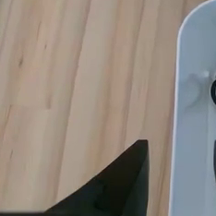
- What's nearer the camera in this picture, the surface at (137, 93) or the bin @ (192, 44)?
- The bin @ (192, 44)
- Work out how far the surface at (66, 132) is from the camera's viewpoint. In centimetres, please. A rough figure will do.
- About 27 centimetres
- depth of the surface at (79, 35)
In centimetres, please. A rough figure will do.
- About 29 centimetres
- What is the distance between the camera and the surface at (174, 31) in centimetres? A rough figure will do.
- About 25 centimetres
- the depth at the surface at (205, 111) in centimetres? A rough figure will do.
- About 22 centimetres
- I'm trying to figure out if the surface at (31, 205) or the surface at (203, 115) is closer to the camera. Which?
- The surface at (203, 115)
- Determine the distance from the bin @ (192, 44) to the surface at (205, 111). In centimetres, please. A rough figure will do.
- About 6 centimetres
